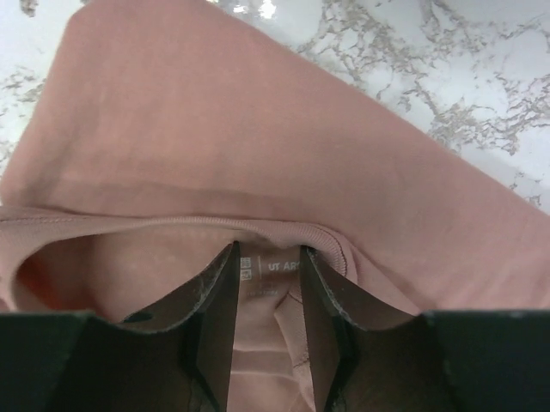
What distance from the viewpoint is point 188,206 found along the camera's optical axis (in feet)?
0.473

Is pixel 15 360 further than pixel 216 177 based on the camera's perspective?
No

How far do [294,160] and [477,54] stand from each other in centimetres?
9.6

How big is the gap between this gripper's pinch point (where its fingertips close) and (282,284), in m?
0.018

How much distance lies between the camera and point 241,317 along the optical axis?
0.155 metres

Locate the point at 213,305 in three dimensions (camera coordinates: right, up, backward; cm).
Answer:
(-1.5, -2.5, -8.5)

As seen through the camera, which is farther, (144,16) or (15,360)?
(144,16)

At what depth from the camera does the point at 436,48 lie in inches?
5.79

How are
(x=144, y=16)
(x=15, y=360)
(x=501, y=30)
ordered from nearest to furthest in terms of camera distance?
(x=15, y=360) < (x=144, y=16) < (x=501, y=30)

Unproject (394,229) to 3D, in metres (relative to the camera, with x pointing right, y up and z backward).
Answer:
(0.055, -0.010, -0.151)

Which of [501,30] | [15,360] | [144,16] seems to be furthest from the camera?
[501,30]

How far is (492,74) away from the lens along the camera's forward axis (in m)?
0.151

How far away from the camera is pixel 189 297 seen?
89 millimetres

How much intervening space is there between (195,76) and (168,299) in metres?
0.082

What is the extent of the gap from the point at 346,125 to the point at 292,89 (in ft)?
0.087

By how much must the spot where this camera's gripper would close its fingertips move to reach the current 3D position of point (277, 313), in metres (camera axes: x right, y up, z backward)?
(0.004, -0.029, -0.008)

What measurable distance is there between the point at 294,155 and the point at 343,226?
3.9 centimetres

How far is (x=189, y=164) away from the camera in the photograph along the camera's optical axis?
0.448ft

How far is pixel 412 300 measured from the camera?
16.2 cm

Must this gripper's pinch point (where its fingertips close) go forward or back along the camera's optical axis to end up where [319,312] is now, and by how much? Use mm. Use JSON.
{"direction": "back", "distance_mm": 59}

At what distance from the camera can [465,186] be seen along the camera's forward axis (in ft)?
0.491

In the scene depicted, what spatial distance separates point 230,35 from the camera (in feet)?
0.410

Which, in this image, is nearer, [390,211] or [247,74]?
[247,74]

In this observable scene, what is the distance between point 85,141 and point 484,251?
181mm

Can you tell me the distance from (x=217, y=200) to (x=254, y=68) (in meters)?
0.055

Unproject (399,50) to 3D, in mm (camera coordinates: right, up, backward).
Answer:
(55, 69, -147)

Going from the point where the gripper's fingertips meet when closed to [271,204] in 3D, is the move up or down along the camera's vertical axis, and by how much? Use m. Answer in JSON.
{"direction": "up", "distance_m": 0.022}
